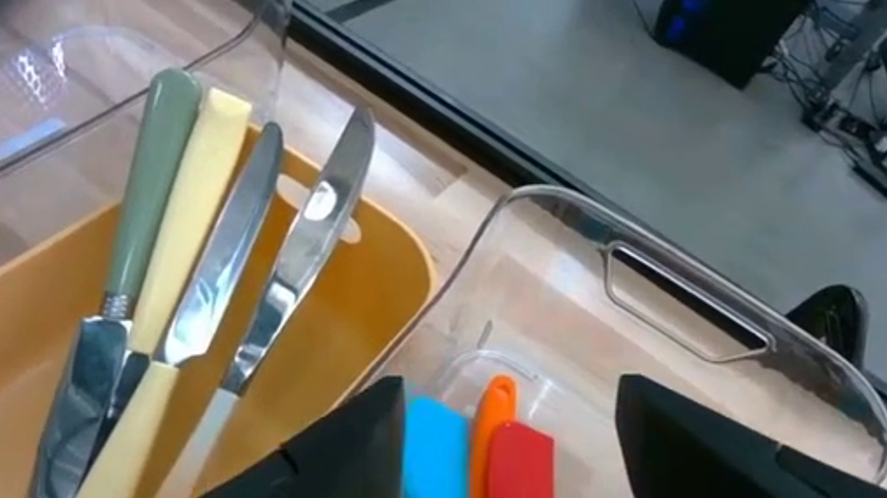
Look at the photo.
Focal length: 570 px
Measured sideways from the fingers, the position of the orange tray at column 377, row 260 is 50 mm to the left.
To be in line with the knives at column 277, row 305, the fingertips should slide 84 mm to the left.
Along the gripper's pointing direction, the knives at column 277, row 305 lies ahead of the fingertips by 109 mm.
